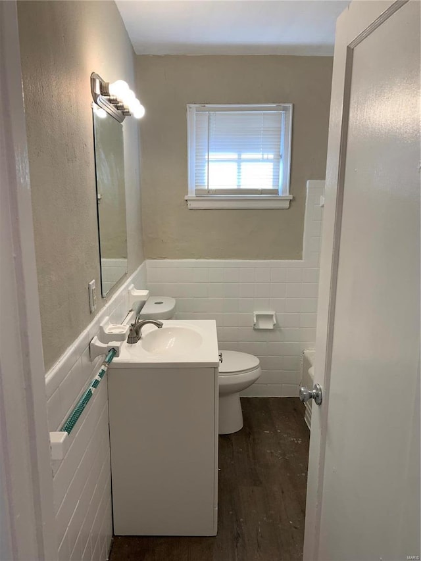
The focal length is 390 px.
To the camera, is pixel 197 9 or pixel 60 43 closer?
pixel 60 43

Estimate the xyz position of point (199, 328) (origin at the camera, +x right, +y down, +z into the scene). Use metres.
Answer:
(-0.06, 0.26, 2.09)

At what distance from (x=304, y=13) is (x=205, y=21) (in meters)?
0.55

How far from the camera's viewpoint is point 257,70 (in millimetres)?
2691

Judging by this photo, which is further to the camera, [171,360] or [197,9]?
[197,9]

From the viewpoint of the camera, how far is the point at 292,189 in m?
2.82

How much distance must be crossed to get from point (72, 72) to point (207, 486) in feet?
5.76

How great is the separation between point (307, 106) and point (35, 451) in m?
2.75

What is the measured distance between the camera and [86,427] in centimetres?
139

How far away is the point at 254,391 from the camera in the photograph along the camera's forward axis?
3.06 m

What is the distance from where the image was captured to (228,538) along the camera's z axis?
1.79m

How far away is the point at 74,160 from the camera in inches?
52.3

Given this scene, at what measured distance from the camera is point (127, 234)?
2.31 meters

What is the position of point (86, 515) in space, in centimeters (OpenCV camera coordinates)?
(-44, 83, 138)

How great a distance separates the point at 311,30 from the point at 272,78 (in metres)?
0.42

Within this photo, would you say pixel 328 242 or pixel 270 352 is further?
pixel 270 352

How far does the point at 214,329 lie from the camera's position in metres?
2.07

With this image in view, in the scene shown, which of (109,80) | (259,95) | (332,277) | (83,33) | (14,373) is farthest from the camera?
(259,95)

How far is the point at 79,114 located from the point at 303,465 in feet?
6.99

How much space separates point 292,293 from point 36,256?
222 centimetres

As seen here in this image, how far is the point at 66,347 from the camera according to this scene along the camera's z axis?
121cm

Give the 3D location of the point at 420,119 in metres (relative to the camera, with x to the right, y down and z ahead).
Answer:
(0.35, -0.27, 0.65)

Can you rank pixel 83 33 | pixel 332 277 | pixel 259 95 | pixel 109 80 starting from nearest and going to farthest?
pixel 332 277 < pixel 83 33 < pixel 109 80 < pixel 259 95
